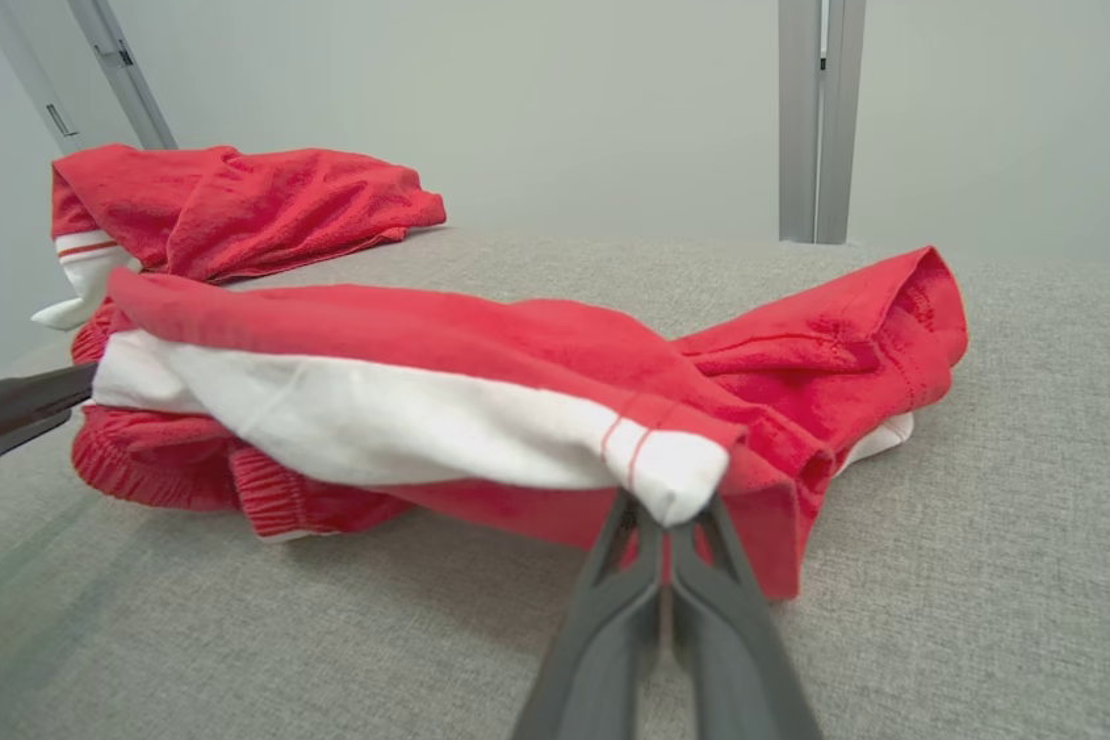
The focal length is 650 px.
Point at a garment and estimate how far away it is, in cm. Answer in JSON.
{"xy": [318, 408], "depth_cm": 13.6}
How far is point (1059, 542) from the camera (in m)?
0.183
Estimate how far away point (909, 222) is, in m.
0.640
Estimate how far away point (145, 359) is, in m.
0.195
